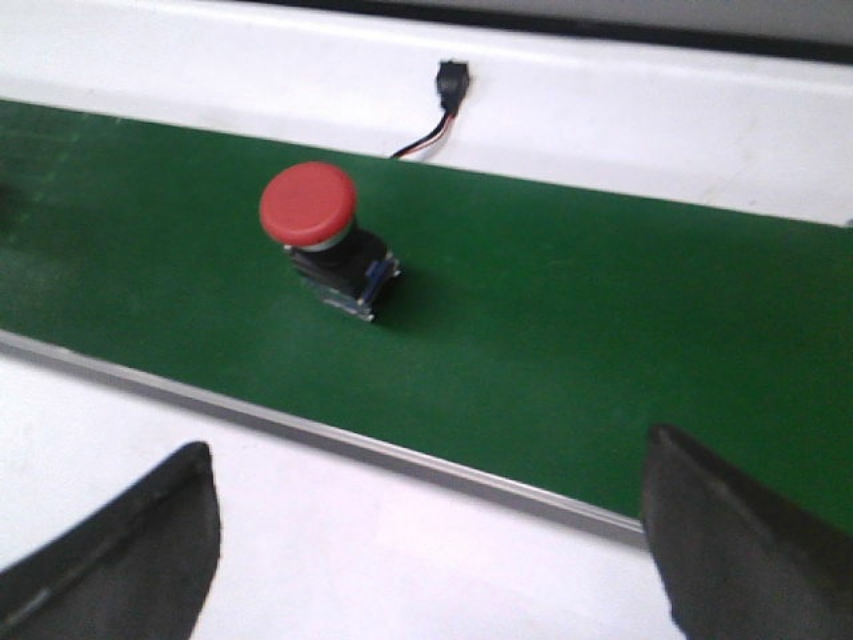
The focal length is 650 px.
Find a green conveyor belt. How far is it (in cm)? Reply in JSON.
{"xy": [557, 319], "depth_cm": 29.1}
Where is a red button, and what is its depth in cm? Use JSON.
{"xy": [309, 200], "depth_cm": 23.0}
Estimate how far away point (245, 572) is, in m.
0.331
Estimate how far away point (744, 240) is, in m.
0.292
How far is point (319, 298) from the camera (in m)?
0.315
